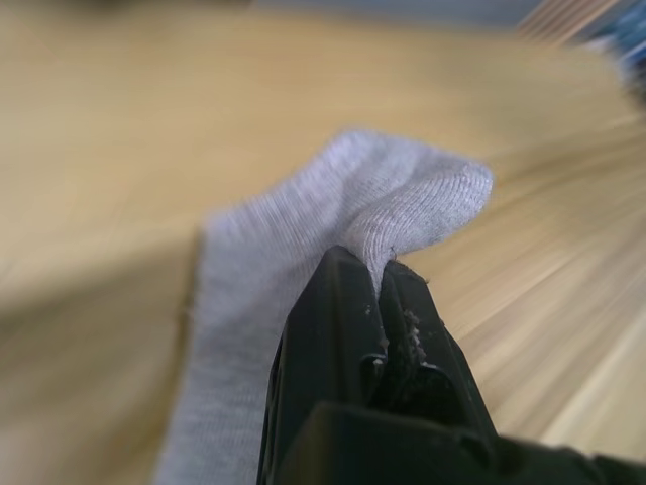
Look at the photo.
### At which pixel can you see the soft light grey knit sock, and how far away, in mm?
(332, 233), 109 millimeters

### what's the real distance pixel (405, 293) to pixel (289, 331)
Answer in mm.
Around 23 millimeters.

